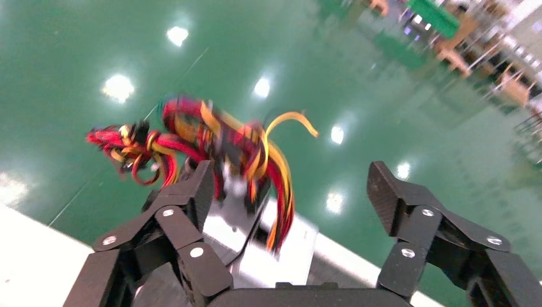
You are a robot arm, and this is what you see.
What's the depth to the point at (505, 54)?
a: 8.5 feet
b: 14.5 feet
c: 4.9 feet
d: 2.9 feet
b
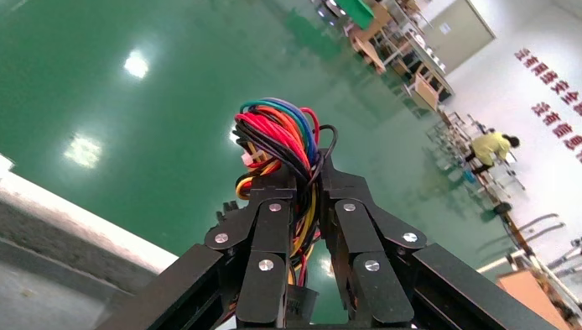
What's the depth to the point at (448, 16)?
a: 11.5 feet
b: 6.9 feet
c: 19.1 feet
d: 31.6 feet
c
